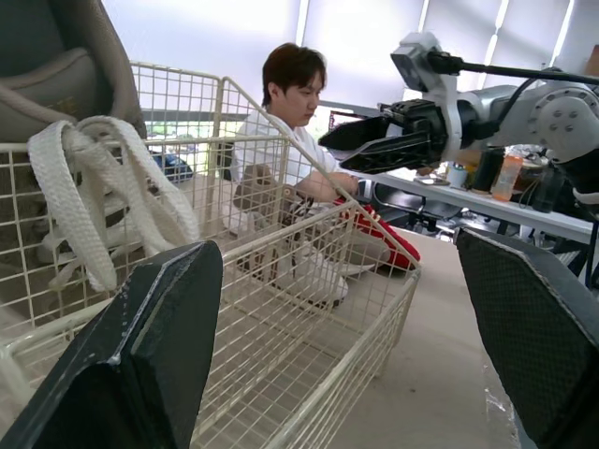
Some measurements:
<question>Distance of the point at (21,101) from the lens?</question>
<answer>17.2 centimetres</answer>
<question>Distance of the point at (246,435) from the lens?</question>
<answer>24.7 centimetres</answer>
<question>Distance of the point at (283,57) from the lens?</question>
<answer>107.0 centimetres</answer>
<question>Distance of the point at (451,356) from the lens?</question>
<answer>36.6 centimetres</answer>
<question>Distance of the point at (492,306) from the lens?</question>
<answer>8.2 centimetres</answer>
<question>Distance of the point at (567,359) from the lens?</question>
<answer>5.9 centimetres</answer>
